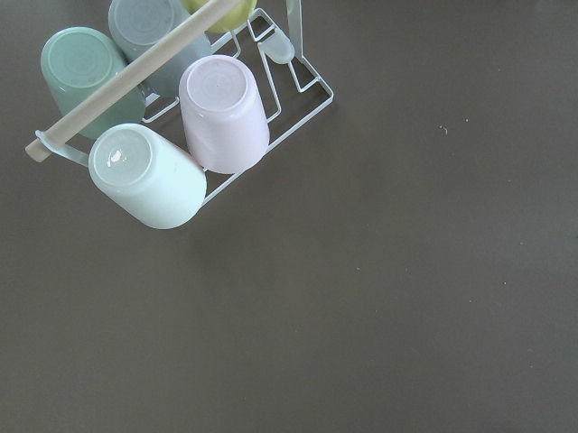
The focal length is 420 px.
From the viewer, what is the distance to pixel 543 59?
0.460 metres

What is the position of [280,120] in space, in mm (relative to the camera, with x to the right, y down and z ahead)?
(-10, -108, 462)

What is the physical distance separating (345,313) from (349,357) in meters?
0.046

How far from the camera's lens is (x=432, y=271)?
0.448m

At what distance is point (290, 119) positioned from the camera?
462 millimetres

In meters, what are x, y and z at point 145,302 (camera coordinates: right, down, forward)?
(-0.155, 0.091, 0.454)

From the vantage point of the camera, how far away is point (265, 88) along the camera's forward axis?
0.464m

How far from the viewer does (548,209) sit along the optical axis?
449mm

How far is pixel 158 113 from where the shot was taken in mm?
462

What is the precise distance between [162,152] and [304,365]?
0.882ft

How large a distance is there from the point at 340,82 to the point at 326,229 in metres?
0.164

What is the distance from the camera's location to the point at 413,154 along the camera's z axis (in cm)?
45.7

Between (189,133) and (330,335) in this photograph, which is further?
(330,335)

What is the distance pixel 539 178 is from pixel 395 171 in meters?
0.155

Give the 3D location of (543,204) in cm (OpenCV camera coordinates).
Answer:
(27.2, -1.6, 45.0)

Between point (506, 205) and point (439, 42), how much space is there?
19.3 centimetres

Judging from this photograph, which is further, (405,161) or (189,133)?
(405,161)

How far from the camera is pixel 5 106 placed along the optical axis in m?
0.473

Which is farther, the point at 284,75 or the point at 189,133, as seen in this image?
the point at 284,75

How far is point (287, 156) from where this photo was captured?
461 millimetres

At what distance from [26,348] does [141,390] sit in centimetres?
13.4
